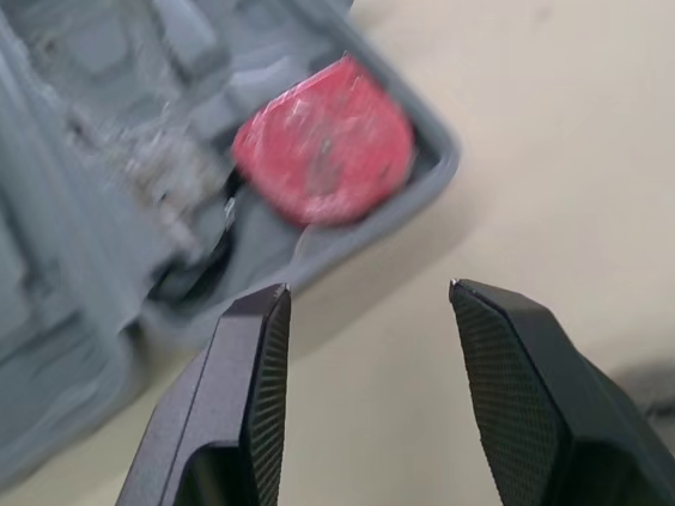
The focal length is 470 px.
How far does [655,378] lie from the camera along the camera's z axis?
0.149 meters

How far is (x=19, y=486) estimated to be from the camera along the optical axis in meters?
0.151

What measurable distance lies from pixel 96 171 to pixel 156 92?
1.72 inches

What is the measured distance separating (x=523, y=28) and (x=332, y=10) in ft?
0.288

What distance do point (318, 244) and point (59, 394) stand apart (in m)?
0.100

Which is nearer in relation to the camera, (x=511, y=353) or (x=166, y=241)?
(x=511, y=353)

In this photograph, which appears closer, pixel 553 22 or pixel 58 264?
pixel 58 264

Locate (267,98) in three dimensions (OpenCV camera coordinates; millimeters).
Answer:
(-27, -61, 184)

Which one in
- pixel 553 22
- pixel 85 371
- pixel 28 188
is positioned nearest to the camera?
pixel 85 371

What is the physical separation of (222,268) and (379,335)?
0.060 metres

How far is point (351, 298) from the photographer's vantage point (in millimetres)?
171

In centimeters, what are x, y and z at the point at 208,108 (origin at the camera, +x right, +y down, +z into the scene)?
(-5.2, -5.8, 18.9)

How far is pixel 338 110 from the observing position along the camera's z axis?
176mm

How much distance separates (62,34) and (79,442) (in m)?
0.179

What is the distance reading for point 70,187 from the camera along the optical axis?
175mm

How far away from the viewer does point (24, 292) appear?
0.160 metres

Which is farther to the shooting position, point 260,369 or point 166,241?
point 166,241

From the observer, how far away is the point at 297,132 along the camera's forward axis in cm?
17.4

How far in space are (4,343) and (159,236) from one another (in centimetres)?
6.3

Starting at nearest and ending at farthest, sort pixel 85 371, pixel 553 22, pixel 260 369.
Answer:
pixel 260 369 → pixel 85 371 → pixel 553 22

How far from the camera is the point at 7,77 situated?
0.195 meters

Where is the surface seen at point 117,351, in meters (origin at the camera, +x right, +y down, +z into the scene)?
(-0.070, 0.031, 0.148)

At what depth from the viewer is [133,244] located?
0.167 m
